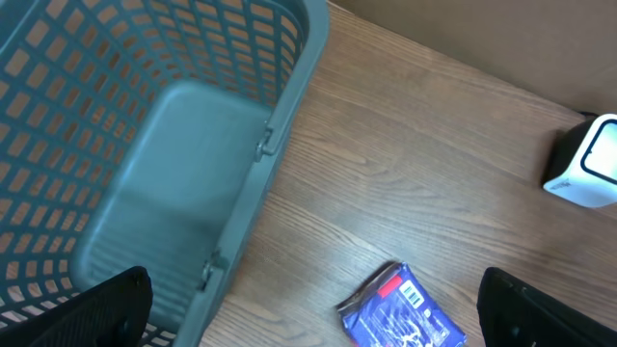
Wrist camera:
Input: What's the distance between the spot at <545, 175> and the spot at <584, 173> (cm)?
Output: 6.6 cm.
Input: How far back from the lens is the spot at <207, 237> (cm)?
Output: 48.0 cm.
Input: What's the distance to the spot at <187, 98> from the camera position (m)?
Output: 0.534 m.
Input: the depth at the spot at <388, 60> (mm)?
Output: 579 mm.
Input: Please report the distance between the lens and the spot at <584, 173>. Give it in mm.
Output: 464 mm.
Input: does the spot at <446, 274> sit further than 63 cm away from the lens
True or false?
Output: False.
